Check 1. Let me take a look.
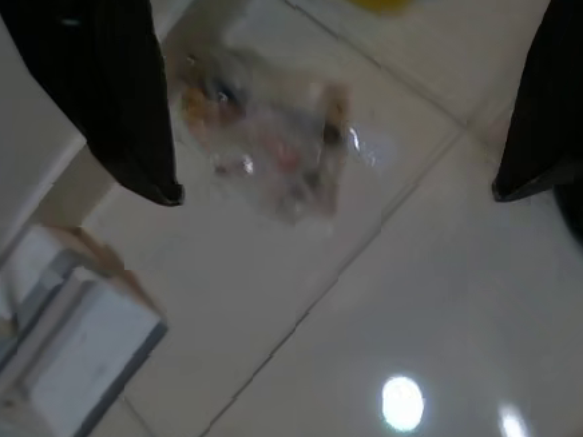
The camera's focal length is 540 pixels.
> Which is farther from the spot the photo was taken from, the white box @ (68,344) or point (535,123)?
The white box @ (68,344), it's more distant.
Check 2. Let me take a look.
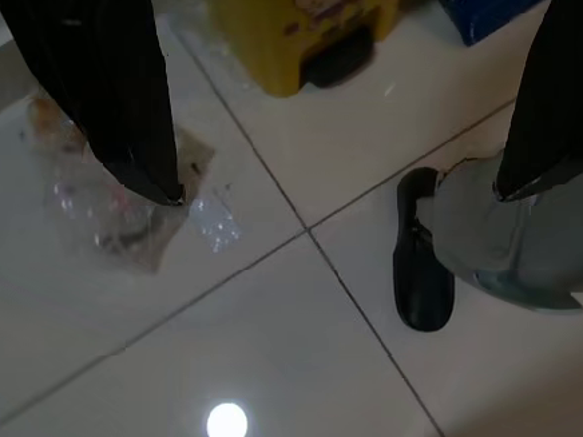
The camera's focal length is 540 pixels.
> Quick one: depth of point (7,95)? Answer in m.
Approximately 0.658 m.
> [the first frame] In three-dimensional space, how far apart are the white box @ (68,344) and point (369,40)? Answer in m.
It's about 0.608 m.
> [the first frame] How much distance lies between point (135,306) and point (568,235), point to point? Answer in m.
Best guess: 0.583 m.
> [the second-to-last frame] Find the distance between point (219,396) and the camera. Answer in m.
I'd say 0.744 m.
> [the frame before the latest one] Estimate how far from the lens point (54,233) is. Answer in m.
Approximately 0.795 m.
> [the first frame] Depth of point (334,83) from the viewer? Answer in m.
The camera is 0.738 m from point (334,83).
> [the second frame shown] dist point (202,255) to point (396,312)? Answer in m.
My estimate is 0.245 m.
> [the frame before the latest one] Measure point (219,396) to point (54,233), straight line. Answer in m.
Somewhere around 0.339 m.
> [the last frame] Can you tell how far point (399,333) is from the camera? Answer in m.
Somewhere near 0.641 m.
